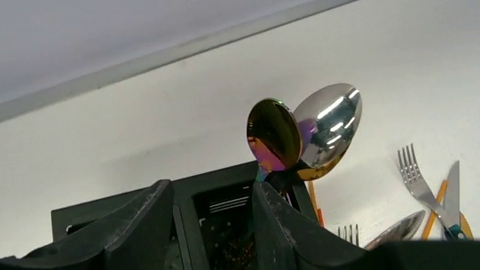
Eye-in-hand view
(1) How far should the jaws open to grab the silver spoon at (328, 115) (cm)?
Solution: approximately 3.9cm
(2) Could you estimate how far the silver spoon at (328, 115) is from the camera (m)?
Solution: approximately 0.222m
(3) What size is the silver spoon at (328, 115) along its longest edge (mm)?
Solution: approximately 57mm
